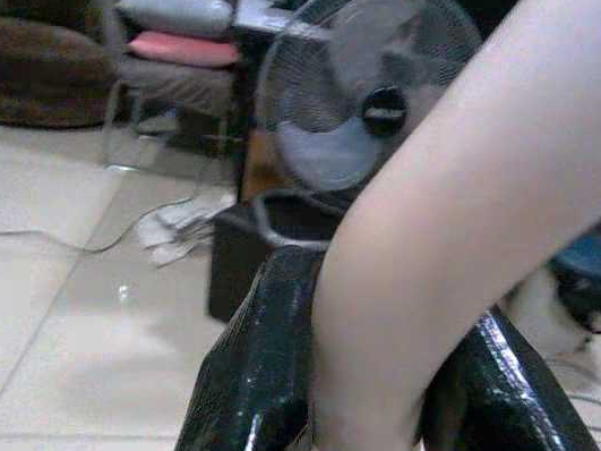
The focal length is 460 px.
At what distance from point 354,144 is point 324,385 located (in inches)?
30.83

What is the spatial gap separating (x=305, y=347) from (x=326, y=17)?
78.5cm

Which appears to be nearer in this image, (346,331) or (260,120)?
(346,331)

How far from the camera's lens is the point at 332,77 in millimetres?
789

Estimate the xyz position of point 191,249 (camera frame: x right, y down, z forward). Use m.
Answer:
(-0.299, 0.068, 1.277)

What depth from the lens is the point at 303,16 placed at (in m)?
0.754

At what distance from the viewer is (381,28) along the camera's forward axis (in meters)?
0.770

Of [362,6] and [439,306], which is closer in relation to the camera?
[439,306]

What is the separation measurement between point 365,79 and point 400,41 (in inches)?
3.54

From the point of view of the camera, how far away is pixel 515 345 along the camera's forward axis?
0.062 m

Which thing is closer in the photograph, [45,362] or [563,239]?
[563,239]

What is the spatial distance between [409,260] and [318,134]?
786 mm

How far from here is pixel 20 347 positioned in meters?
0.937

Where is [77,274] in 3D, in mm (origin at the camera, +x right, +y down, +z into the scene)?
(-536, 119, 1124)

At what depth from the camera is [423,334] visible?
0.060 meters

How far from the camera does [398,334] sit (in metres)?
0.060

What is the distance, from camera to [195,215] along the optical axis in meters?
1.266

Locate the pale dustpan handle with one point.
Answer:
(501, 158)
